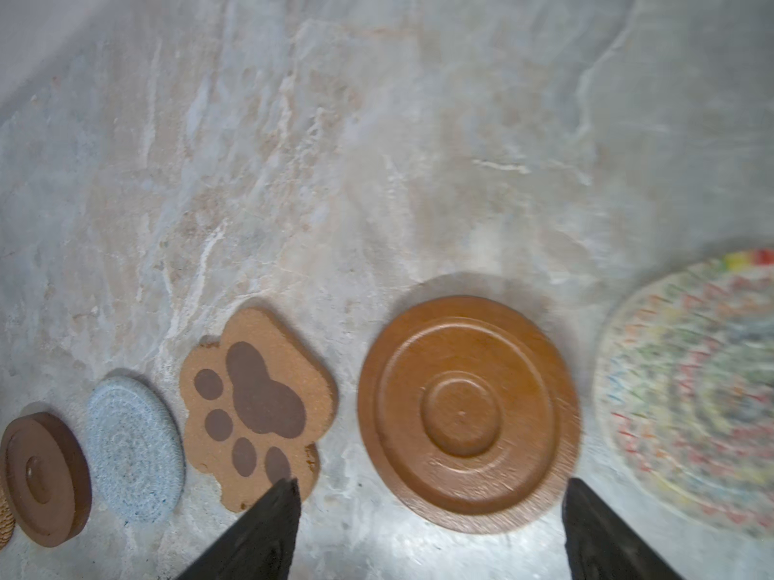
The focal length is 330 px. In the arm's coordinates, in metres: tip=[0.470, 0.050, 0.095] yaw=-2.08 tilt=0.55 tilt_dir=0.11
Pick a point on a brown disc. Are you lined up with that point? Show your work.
Brown disc: pixel (470, 427)
Spot straight below the gripper: (467, 415)
Gap right in the image ~ 0.001 m
Gap up in the image ~ -0.005 m
Image right, in the arm's axes = (cos(yaw), sin(yaw)) = (cos(-2.08), sin(-2.08)) = (-0.487, -0.873)
Image up, in the arm's axes = (-sin(yaw), cos(yaw)) = (0.873, -0.487)
Move = gap right * image right + gap up * image up = 0.001 * (-0.487, -0.873) + (-0.005) * (0.873, -0.487) = (-0.005, 0.002) m
Target = tip + move = (0.470, 0.050) + (-0.005, 0.002) = (0.465, 0.052) m
Distance to move = sqrt((-0.005)**2 + 0.002**2) = 0.005 m
Lined up (within 0.02 m)? 0.005 < 0.02, so yes
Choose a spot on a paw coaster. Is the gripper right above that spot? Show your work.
Paw coaster: pixel (257, 389)
Spot straight below the gripper: (467, 415)
Gap right in the image ~ -0.132 m
Gap up in the image ~ 0.003 m
Image right, in the arm's axes = (cos(yaw), sin(yaw)) = (cos(-2.08), sin(-2.08)) = (-0.487, -0.873)
Image up, in the arm's axes = (-sin(yaw), cos(yaw)) = (0.873, -0.487)
Move = gap right * image right + gap up * image up = -0.132 * (-0.487, -0.873) + 0.003 * (0.873, -0.487) = (0.067, 0.114) m
Target = tip + move = (0.470, 0.050) + (0.067, 0.114) = (0.537, 0.164) m
Distance to move = sqrt(0.067**2 + 0.114**2) = 0.132 m
Lined up (within 0.02 m)? 0.132 >= 0.02, so no
